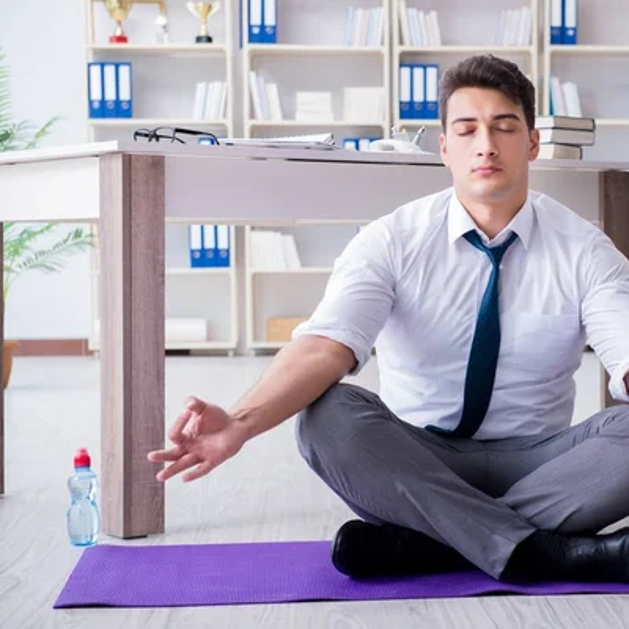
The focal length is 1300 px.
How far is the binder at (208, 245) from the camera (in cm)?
644.5
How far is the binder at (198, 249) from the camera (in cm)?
644.1
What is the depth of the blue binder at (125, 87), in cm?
638.3
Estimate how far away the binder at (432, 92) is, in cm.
651.2
